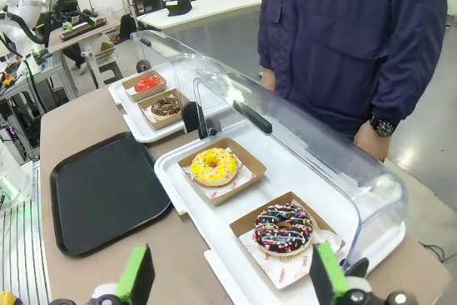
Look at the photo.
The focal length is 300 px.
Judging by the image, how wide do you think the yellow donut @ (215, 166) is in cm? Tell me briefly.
Something like 9.2 cm.
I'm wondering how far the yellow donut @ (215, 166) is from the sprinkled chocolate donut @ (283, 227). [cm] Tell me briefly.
Just about 20.8 cm.
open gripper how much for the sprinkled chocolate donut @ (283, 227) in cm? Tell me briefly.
About 8.9 cm.
